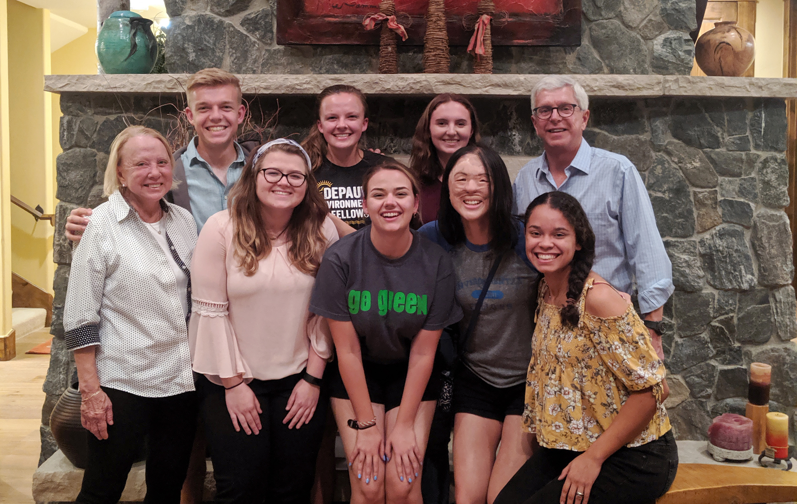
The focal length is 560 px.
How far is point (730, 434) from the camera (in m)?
2.436
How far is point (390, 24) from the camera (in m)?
2.732
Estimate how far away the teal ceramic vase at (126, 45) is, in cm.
273.0
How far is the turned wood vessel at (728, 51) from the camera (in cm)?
289.8
